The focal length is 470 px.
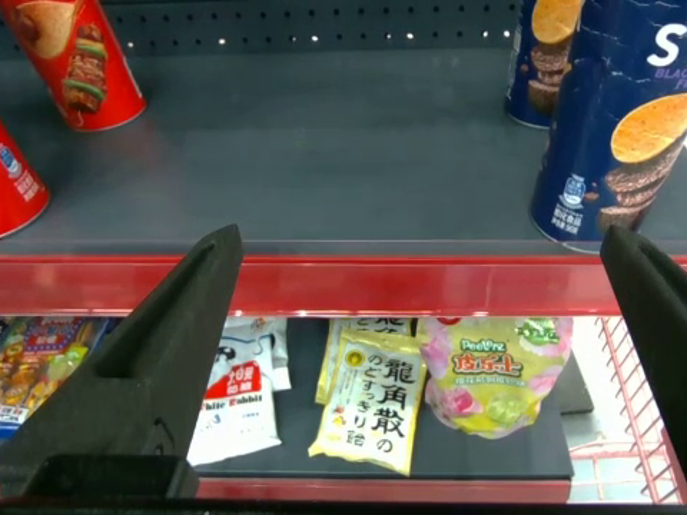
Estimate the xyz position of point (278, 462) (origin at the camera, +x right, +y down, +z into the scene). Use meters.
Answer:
(-0.083, 0.270, 0.622)

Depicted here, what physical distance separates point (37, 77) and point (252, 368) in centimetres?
42.8

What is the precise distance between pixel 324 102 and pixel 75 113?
20.1 cm

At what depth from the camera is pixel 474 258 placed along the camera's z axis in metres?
0.261

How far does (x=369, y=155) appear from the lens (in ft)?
1.130

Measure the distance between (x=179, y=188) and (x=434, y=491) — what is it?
0.499m

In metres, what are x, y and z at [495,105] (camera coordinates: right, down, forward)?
(0.130, -0.129, 0.387)

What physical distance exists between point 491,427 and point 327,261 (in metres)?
0.453

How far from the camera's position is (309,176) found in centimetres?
33.0

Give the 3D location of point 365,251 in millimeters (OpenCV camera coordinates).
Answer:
(14, -3, 270)

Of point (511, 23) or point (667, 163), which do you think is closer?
point (667, 163)

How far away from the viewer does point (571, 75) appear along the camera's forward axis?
0.210m

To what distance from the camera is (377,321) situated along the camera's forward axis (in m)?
0.712

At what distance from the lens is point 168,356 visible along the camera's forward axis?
0.282ft

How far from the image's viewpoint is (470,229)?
0.273 meters

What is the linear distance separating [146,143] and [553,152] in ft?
1.001

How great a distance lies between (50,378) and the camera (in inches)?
27.85

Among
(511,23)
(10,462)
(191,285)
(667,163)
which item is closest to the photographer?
(10,462)

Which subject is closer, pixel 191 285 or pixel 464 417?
pixel 191 285

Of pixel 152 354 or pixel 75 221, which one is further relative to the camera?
pixel 75 221

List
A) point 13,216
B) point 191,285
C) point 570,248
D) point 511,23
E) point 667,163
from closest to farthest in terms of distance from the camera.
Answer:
1. point 191,285
2. point 667,163
3. point 570,248
4. point 13,216
5. point 511,23

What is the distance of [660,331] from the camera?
9.2cm

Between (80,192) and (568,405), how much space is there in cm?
102.9
